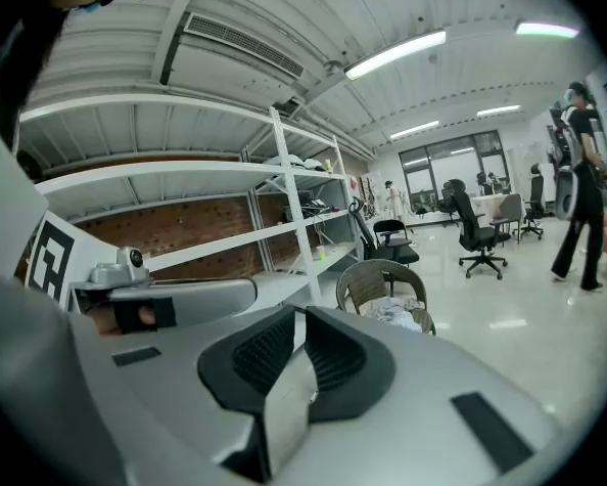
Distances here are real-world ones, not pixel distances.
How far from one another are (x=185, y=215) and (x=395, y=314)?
5.421 feet

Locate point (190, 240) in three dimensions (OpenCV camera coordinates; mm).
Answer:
(-938, -6, 1111)

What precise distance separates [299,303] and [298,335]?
18.98 inches

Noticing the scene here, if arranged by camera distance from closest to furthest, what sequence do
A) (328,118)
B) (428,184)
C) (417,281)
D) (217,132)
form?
(417,281), (217,132), (328,118), (428,184)

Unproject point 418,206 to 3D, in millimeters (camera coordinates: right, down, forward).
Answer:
(3637, -1114, 4153)

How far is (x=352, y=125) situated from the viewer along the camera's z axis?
2.871m

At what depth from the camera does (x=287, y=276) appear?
127.4 cm

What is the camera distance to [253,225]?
4.933 ft

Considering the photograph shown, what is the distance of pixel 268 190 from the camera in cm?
161.4

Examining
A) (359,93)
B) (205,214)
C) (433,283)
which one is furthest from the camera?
(359,93)

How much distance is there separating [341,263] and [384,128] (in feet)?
11.008

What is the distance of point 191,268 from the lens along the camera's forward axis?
110.4 cm

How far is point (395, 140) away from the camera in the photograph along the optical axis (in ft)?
12.831

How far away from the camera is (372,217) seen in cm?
314.6

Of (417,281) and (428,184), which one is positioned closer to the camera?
(417,281)

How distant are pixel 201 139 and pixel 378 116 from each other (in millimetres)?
3492

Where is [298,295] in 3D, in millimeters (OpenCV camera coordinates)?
(-52, 612, 1769)

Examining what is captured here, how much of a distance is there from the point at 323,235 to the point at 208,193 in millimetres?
1574

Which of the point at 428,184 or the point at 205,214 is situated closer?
the point at 205,214

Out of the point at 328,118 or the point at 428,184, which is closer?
the point at 328,118

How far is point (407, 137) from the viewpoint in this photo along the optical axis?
12.042 feet

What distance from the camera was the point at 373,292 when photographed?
973mm

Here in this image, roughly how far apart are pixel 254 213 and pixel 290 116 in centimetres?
151.5
